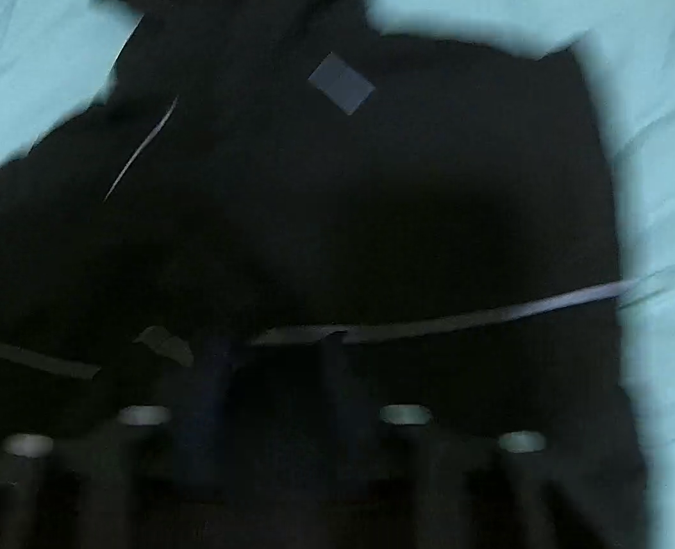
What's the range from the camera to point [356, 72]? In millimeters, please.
I'd say 230 mm.

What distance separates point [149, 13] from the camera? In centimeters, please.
It's roughly 25.0 cm from the lens.

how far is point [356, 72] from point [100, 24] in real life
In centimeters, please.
About 31.8 cm, straight-line.

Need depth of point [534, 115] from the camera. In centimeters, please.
Somewhere near 21.7 cm.

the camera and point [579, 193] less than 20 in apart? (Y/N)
Y

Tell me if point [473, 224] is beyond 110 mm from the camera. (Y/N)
Y

